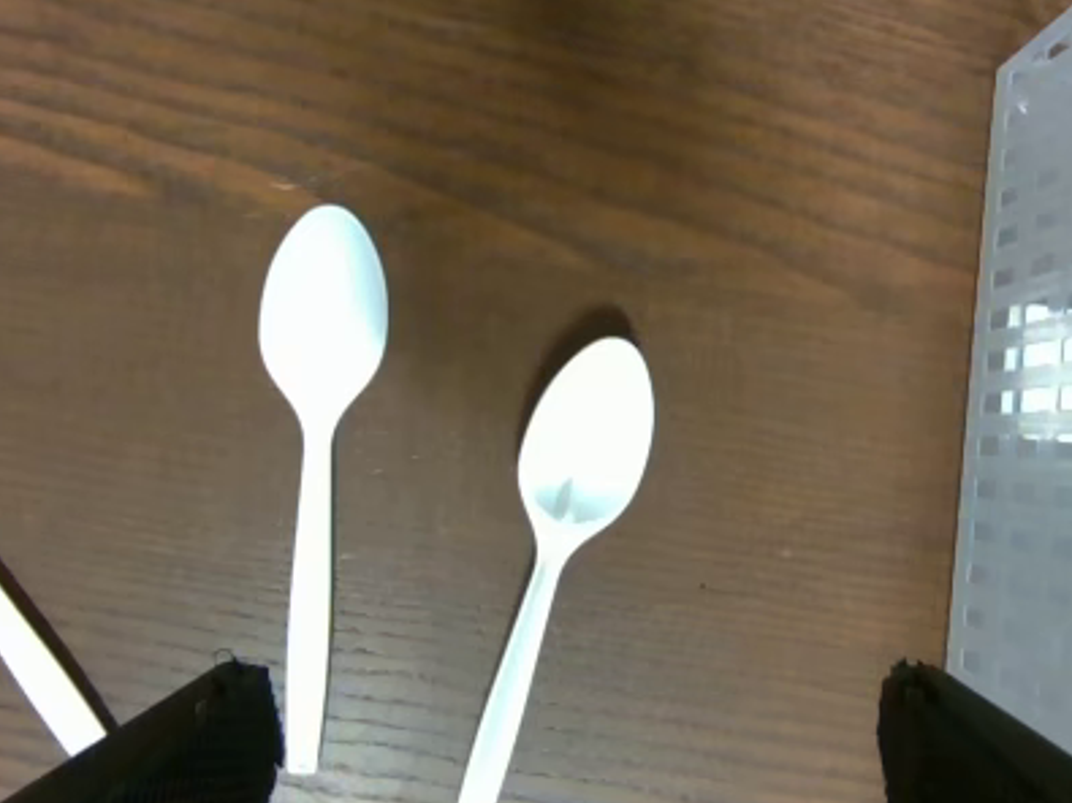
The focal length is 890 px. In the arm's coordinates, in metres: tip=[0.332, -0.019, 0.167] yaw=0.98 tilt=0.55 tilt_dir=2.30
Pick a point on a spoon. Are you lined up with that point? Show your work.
Spoon: at (590, 429)
Spot straight below the gripper: (476, 550)
Gap right in the picture ~ 0.033 m
Gap up in the picture ~ 0.038 m
Picture right, in the arm's axes = (cos(yaw), sin(yaw)) = (cos(0.98), sin(0.98)) = (0.557, 0.830)
Picture up, in the arm's axes = (-sin(yaw), cos(yaw)) = (-0.830, 0.557)
Move = gap right * picture right + gap up * picture up = 0.033 * (0.557, 0.830) + 0.038 * (-0.830, 0.557) = (-0.013, 0.049) m
New position = tip + move = (0.332, -0.019) + (-0.013, 0.049) = (0.319, 0.030) m
Distance to move = sqrt((-0.013)**2 + 0.049**2) = 0.051 m
Lined up (within 0.02 m)? 0.051 >= 0.02, so no
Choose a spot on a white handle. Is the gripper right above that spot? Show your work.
White handle: at (23, 647)
Spot straight below the gripper: (476, 550)
Gap right in the picture ~ -0.129 m
Gap up in the picture ~ -0.028 m
Picture right, in the arm's axes = (cos(yaw), sin(yaw)) = (cos(0.98), sin(0.98)) = (0.557, 0.830)
Picture up, in the arm's axes = (-sin(yaw), cos(yaw)) = (-0.830, 0.557)
Move = gap right * picture right + gap up * picture up = -0.129 * (0.557, 0.830) + (-0.028) * (-0.830, 0.557) = (-0.049, -0.123) m
New position = tip + move = (0.332, -0.019) + (-0.049, -0.123) = (0.283, -0.142) m
Distance to move = sqrt((-0.049)**2 + (-0.123)**2) = 0.132 m
Lined up (within 0.02 m)? 0.132 >= 0.02, so no
